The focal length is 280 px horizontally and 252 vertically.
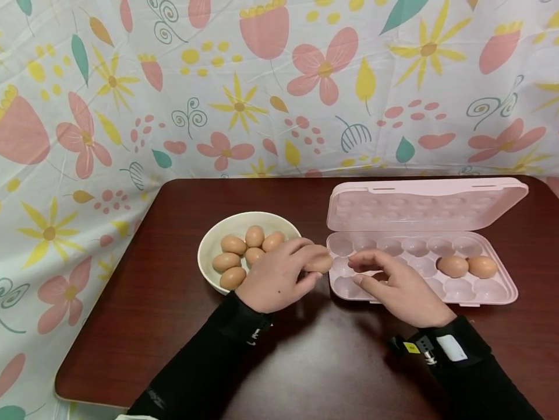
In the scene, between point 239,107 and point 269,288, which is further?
point 239,107

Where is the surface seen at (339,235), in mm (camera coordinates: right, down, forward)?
(125, 60, 589)

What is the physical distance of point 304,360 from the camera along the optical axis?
457 mm

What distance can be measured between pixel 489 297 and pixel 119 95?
2.739 feet

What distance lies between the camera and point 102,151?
508 mm

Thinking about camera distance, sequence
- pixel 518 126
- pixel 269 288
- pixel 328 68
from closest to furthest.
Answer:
1. pixel 269 288
2. pixel 328 68
3. pixel 518 126

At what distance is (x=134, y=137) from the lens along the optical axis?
2.097ft

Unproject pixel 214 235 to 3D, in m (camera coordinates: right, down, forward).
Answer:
(-0.135, 0.059, 0.571)

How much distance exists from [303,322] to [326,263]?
153 mm

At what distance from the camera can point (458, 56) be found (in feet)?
1.579

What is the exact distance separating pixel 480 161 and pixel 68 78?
0.880m

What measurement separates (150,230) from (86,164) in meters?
0.296

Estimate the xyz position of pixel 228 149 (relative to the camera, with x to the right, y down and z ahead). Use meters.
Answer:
(-0.134, -0.175, 0.713)

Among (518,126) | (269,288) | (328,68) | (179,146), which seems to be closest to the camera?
(269,288)

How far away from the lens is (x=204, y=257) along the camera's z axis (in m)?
0.548

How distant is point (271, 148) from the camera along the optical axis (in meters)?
0.704

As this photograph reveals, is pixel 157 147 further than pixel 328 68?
Yes

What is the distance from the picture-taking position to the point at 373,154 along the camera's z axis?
2.240 ft

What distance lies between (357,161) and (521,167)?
0.400 meters

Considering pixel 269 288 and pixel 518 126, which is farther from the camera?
pixel 518 126

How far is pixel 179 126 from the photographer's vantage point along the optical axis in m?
0.673

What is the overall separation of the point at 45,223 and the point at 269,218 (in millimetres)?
380

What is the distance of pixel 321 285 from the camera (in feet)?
1.811
